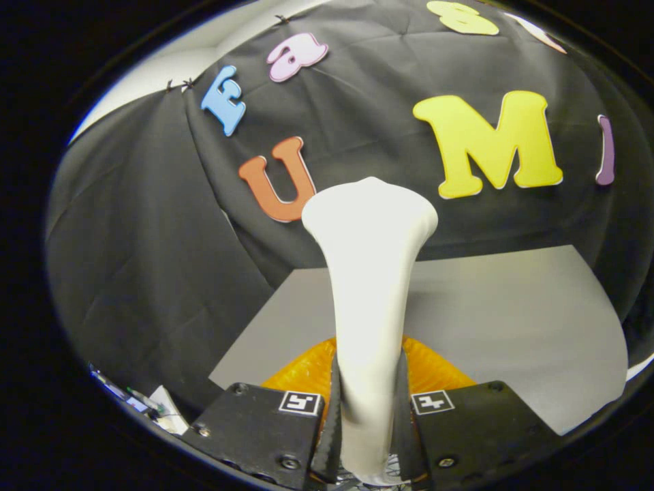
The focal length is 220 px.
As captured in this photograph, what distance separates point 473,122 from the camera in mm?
347

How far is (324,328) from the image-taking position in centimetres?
30.2

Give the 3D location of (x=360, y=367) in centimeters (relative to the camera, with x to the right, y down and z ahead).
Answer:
(1.4, 7.1, 9.5)

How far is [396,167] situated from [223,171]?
0.618m

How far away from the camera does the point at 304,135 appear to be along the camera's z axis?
0.563 meters

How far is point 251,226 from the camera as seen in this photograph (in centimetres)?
81.0

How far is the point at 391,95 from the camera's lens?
409mm

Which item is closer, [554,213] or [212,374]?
[212,374]

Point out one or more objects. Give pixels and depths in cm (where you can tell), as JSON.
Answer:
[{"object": "flat grey table", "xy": [509, 307], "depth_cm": 19.0}, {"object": "white garment steamer", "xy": [370, 286]}]

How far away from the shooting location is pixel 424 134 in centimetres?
43.8

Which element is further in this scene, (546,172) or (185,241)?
(185,241)

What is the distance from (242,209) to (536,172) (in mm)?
948

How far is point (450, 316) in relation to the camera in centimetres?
22.6

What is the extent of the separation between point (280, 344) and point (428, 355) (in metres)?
0.258

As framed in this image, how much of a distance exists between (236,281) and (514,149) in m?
1.056

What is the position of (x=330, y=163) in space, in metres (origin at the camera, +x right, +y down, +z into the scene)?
(0.000, -0.268, 0.590)

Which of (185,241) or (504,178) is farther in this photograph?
(185,241)

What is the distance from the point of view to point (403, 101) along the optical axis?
407 millimetres
